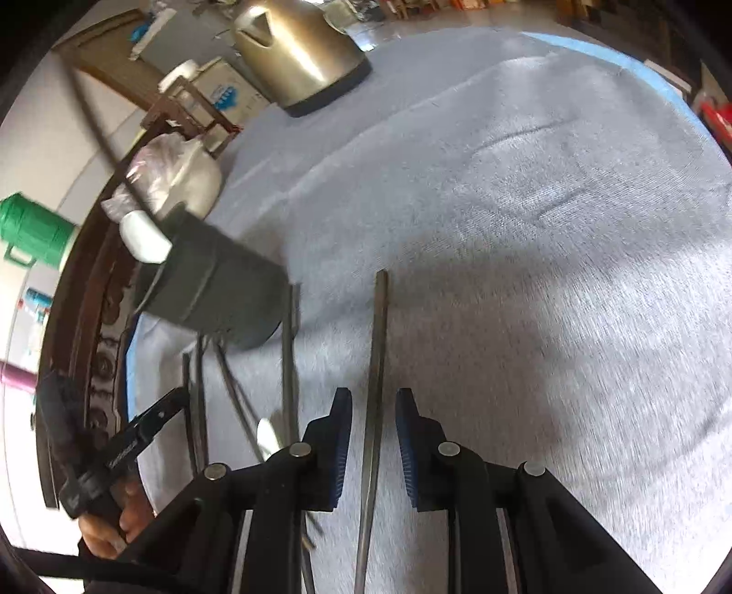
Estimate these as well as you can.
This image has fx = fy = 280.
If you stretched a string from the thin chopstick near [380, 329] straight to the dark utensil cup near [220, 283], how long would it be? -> 10.1 centimeters
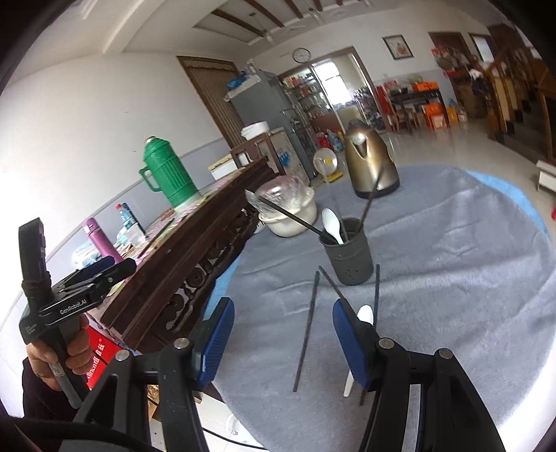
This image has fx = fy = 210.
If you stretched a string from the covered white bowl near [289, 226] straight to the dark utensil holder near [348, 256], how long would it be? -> 27.9 centimeters
